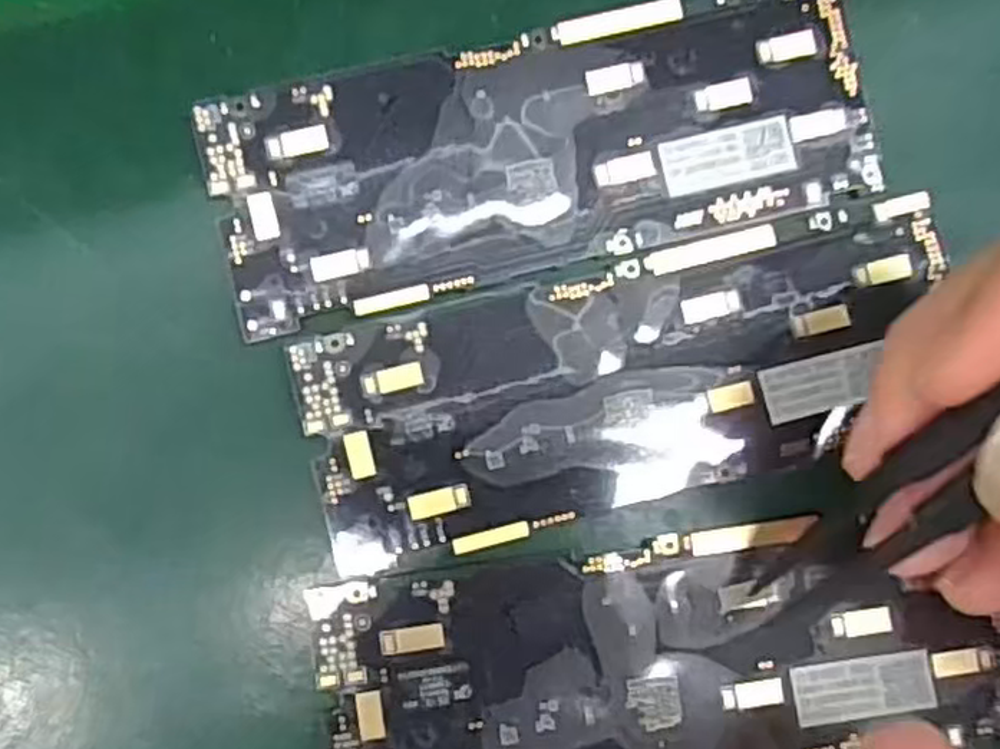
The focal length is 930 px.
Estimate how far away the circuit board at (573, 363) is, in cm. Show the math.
Edges: (306, 436), (944, 268)
Real span ≈ 12.2 cm
Span in the image = √((944 − 306)² + (436 − 268)²) = 660 px
Distance from the camera = focal length × real span ÷ span in the image = 930 × 12.2 ÷ 660 = 17.2 cm
